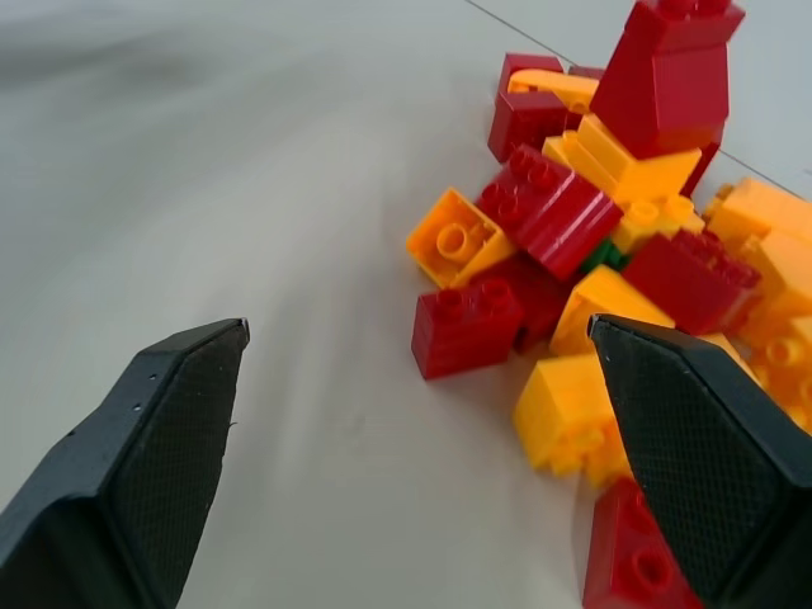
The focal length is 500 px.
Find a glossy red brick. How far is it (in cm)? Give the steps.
Location: (466, 326)
Endpoints: (412, 340), (521, 315)
Size in the image = sqrt((521 - 412)^2 + (340 - 315)^2) = 112 px
Real size: about 3.6 cm
Depth = focal length * real size / size in the image = 500 * 3.6 / 112 = 16.1 cm
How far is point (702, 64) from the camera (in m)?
0.154
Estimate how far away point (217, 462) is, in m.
0.087
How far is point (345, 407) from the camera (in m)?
0.160
